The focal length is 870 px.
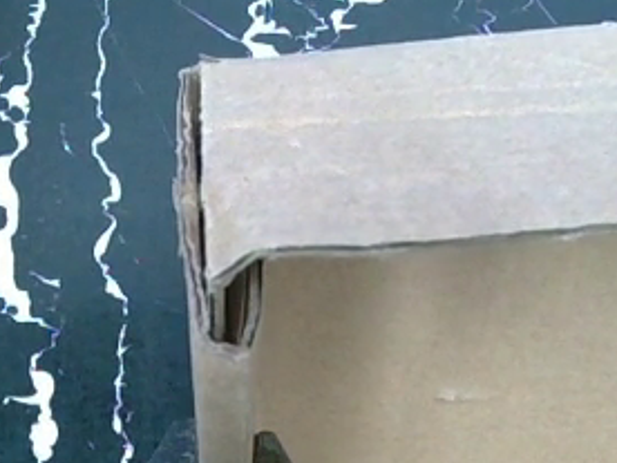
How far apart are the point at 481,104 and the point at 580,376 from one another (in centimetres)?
7.2

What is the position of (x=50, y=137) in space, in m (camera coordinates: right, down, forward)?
(-0.090, -0.032, 0.302)

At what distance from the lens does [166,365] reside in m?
0.266

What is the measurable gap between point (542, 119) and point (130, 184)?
204 mm

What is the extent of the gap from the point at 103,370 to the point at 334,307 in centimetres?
13.3

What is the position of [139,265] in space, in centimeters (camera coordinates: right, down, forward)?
(-5.5, 1.1, 28.1)

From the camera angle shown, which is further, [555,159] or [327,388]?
[327,388]

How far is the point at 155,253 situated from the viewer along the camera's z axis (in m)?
0.283

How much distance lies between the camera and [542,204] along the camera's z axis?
0.321 feet

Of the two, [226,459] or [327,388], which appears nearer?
[226,459]

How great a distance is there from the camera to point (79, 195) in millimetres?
293

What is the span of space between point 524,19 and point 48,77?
0.169 meters

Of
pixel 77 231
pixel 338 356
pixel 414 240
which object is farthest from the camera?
pixel 77 231

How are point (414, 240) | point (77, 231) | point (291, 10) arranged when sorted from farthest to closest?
point (291, 10)
point (77, 231)
point (414, 240)

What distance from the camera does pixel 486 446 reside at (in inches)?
6.66

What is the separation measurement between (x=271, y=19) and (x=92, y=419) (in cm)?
15.5

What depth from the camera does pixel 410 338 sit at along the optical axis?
0.519ft

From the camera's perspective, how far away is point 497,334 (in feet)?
0.520

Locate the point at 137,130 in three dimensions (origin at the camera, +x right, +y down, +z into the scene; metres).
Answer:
(-0.059, -0.034, 0.303)

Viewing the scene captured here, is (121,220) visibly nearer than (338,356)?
No

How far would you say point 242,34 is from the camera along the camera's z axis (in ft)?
1.046

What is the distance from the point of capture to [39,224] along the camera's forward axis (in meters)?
0.288

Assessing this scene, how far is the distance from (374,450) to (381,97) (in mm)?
81
